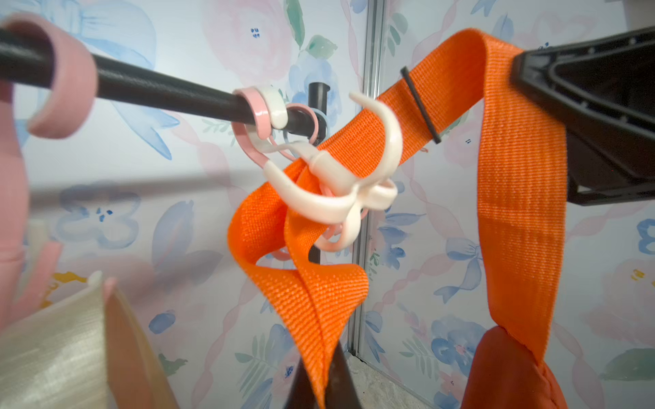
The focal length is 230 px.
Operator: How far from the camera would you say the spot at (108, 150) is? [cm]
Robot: About 24.5 cm from the camera.
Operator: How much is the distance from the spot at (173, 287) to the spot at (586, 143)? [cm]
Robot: Roughly 40.8 cm in a straight line.
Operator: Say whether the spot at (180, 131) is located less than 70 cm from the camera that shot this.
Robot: Yes
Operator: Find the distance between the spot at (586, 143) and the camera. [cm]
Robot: Maybe 10.8 cm.
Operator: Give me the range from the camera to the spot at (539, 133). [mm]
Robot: That's 111 mm.
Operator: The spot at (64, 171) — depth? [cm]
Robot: I'd say 22.4 cm.
